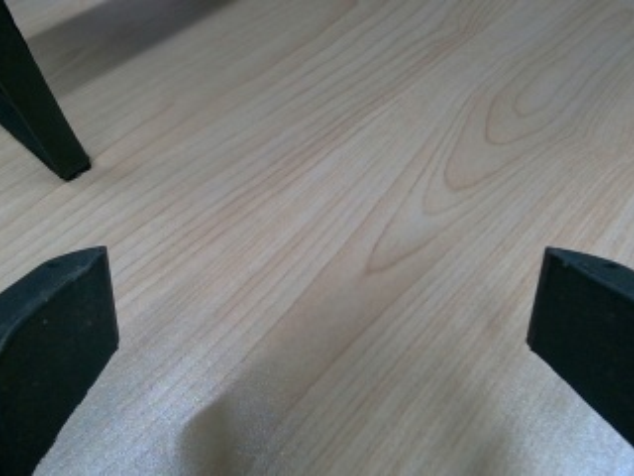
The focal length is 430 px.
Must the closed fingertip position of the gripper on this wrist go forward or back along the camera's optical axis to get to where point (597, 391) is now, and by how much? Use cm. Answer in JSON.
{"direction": "back", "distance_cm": 2.9}

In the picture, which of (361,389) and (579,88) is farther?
(579,88)

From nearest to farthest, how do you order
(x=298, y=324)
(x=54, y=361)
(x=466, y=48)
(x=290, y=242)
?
1. (x=54, y=361)
2. (x=298, y=324)
3. (x=290, y=242)
4. (x=466, y=48)

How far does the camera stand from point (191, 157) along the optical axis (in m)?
0.220

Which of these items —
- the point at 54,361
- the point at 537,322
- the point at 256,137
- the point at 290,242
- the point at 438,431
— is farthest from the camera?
the point at 256,137

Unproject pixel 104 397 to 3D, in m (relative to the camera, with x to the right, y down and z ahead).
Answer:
(-0.074, 0.056, 0.143)

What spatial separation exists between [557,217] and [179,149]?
182 millimetres

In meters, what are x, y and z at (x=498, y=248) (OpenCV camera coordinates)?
(0.073, 0.004, 0.181)

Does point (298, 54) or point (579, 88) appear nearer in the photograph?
point (579, 88)

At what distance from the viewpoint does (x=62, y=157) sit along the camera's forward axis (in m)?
0.202

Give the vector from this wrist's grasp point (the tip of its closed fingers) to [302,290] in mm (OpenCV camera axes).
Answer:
(-5, 13, 56)

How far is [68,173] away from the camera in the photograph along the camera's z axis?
0.209 m

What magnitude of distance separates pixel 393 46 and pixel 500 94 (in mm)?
76

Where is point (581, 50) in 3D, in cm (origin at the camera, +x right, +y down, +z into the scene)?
(15.7, -11.2, 27.1)

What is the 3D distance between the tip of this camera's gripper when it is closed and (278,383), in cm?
5.5

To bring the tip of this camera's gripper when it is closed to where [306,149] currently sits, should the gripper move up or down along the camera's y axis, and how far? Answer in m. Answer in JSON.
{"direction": "up", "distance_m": 0.053}

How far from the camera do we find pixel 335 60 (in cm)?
27.4

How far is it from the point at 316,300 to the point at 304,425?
0.046m

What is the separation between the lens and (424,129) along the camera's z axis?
9.02 inches

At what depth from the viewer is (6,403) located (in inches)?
2.22

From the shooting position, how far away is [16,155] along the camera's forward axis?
0.738 ft

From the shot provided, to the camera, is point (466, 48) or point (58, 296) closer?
point (58, 296)

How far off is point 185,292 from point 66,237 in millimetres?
69

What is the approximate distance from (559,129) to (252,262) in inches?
6.63

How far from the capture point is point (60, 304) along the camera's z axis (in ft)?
0.228

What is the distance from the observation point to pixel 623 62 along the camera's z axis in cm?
26.2

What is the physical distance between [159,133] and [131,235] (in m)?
0.072
